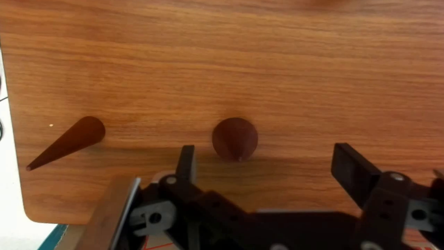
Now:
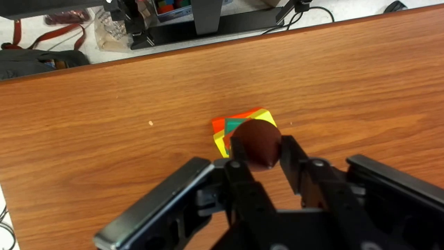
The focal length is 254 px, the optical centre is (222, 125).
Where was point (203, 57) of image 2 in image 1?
out of view
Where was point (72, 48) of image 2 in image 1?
out of view
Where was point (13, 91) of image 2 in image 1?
out of view
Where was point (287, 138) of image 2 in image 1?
on the gripper
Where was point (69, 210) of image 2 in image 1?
[89, 22]
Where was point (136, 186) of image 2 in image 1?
[201, 10]
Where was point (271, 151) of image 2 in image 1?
moved
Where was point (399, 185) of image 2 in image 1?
on the gripper
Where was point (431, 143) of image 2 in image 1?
out of view
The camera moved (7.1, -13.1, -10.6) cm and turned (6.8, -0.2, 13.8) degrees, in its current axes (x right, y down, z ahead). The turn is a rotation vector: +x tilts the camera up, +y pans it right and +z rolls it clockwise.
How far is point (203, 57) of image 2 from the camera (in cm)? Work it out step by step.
In image 1: out of view, so can't triangulate
Depth by eye ≈ 28.6 cm
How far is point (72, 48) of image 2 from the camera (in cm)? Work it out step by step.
In image 1: out of view, so can't triangulate
Depth by eye ≈ 97.9 cm
